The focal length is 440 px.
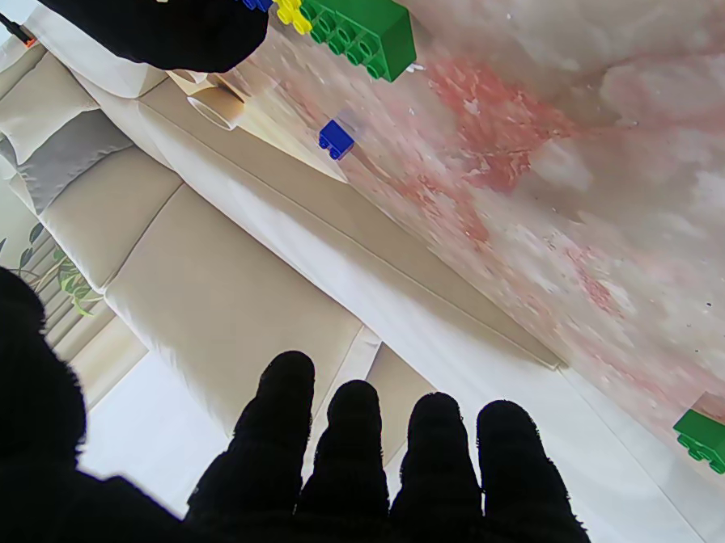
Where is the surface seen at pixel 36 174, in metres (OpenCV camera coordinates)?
(-0.560, -0.166, 0.702)

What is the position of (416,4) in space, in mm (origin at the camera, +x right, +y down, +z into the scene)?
(23, -119, 199)

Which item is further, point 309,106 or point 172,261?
point 172,261

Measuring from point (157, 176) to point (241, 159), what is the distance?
145 millimetres

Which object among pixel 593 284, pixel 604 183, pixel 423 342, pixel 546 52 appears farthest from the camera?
pixel 423 342

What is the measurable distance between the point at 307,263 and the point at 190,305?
0.570 ft

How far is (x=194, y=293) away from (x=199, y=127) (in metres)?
0.280

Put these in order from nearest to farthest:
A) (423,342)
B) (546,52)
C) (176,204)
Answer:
(546,52)
(423,342)
(176,204)

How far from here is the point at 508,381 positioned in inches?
20.25

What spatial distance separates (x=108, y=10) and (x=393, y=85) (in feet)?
0.577

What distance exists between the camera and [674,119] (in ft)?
0.504

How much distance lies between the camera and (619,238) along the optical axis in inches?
9.32

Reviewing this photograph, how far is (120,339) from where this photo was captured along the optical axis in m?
0.595

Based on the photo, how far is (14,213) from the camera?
70.0cm

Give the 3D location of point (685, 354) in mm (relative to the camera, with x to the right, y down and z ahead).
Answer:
(193, 50, 285)

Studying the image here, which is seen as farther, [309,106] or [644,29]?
[309,106]

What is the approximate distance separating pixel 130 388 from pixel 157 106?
1.539ft

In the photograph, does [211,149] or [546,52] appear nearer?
[546,52]

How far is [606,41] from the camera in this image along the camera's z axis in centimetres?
14.8

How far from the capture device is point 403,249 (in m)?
0.569

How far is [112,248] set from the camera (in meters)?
0.629

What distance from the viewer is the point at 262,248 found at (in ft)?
1.990

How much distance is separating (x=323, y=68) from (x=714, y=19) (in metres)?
0.259
